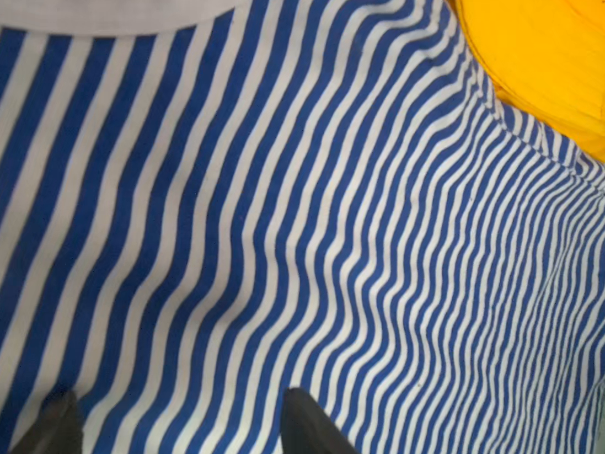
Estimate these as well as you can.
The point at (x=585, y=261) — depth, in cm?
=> Roughly 29.3 centimeters.
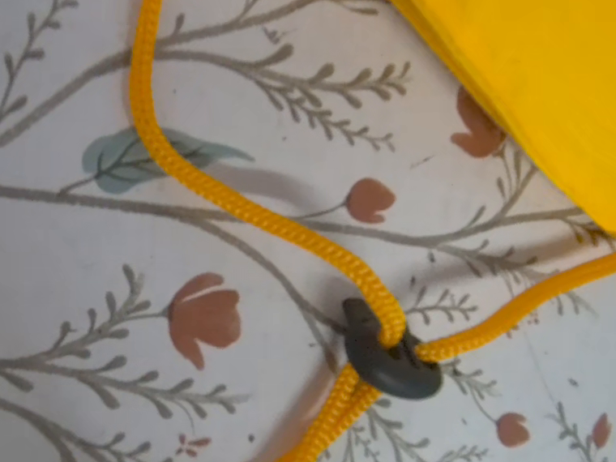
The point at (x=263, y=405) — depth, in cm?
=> Roughly 10.6 centimeters.
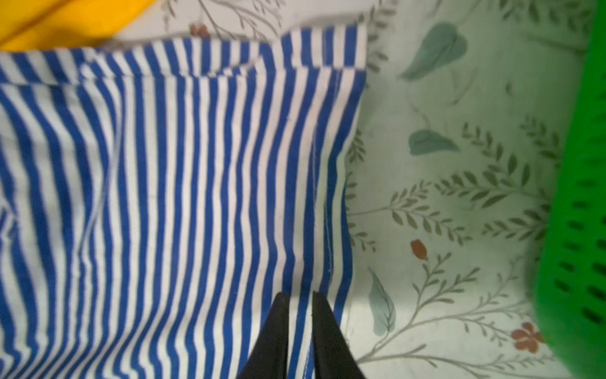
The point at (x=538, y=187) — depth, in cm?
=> Roughly 9.7 centimeters.
